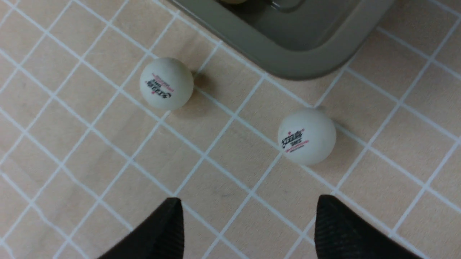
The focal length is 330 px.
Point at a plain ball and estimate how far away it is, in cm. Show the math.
Pixel: (306, 130)
Endpoints: (283, 150), (333, 123)
Span in pixels = √((333 - 283)² + (150 - 123)²) = 57 px
Physical span ≈ 3.8 cm
Depth = focal length × physical span / span in pixels = 330 × 3.8 / 57 = 22.0 cm
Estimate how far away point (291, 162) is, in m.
0.251
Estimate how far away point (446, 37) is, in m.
0.248
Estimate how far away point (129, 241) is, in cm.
8.6
